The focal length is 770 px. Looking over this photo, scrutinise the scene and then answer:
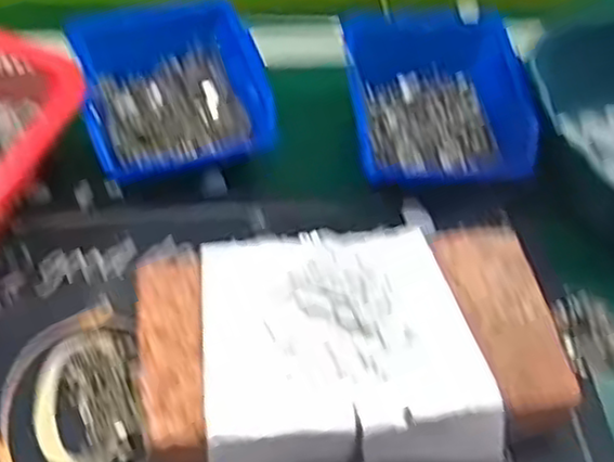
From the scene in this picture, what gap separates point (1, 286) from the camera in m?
0.477

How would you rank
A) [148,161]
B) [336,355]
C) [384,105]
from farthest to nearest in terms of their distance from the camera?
[384,105]
[148,161]
[336,355]

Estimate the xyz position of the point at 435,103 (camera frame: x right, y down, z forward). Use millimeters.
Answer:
(97, -96, 584)

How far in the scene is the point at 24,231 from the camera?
0.504 meters

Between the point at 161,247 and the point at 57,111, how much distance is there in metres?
0.112

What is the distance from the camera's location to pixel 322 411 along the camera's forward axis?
38.8cm

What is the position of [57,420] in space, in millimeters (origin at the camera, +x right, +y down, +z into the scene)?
(-140, 106, 425)

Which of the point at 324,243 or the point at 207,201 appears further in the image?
the point at 207,201

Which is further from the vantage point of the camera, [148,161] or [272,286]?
[148,161]

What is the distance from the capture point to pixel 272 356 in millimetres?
403

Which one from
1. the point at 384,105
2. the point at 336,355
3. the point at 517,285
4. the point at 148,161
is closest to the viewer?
the point at 336,355

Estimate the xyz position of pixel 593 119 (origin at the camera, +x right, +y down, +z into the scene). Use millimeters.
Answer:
(220, -85, 597)

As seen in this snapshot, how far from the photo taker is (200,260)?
437 millimetres

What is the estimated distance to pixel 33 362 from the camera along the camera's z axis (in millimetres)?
443

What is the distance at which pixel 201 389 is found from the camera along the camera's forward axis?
0.391m

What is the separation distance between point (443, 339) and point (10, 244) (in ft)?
0.931

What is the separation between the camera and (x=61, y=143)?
1.750 feet

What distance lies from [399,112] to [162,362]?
0.915 ft

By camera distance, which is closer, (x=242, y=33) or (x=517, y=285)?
(x=517, y=285)

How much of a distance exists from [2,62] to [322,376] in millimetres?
317

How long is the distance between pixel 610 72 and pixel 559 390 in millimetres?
329

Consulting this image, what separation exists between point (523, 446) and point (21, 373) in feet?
0.947

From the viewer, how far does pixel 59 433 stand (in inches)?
16.55
